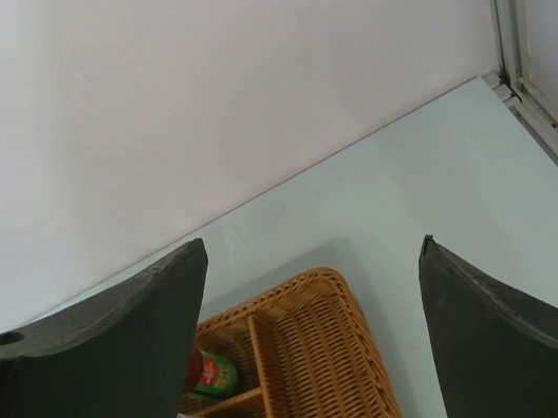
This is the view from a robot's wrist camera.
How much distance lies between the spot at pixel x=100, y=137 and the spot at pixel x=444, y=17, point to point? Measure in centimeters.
45.5 cm
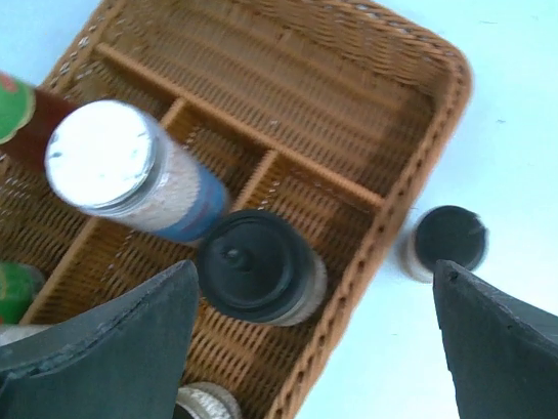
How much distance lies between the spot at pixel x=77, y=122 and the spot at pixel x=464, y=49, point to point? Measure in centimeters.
30.8 cm
